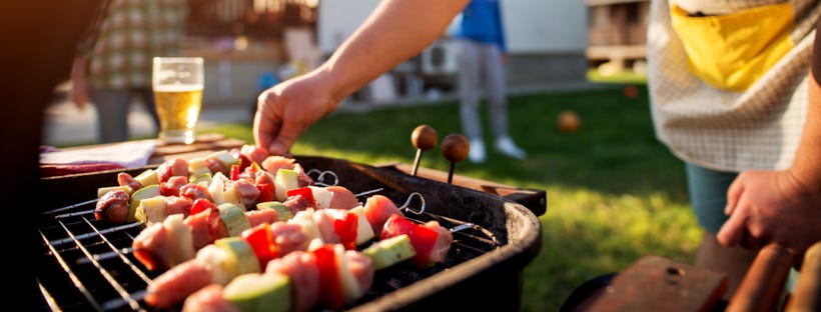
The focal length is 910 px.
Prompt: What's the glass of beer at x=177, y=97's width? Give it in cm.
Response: Roughly 7.6 centimeters.

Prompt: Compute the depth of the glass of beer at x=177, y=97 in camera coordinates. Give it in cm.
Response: Close to 144.3 centimeters.

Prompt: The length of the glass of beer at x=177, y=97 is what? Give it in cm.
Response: close to 13.8 centimeters

